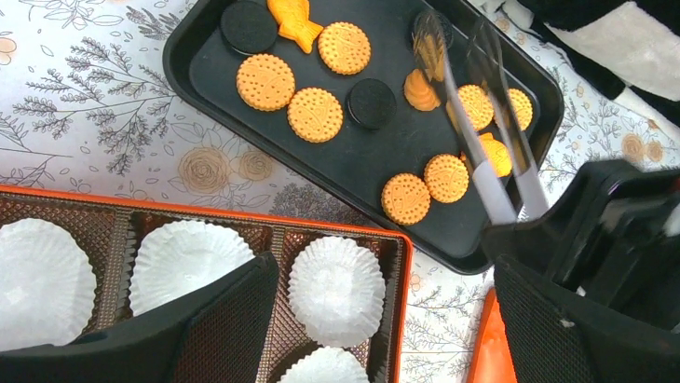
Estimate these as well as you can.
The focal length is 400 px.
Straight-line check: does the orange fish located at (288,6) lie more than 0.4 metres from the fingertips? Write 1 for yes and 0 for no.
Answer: 0
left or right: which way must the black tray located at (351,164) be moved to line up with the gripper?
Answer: right
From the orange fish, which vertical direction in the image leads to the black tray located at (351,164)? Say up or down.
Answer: down
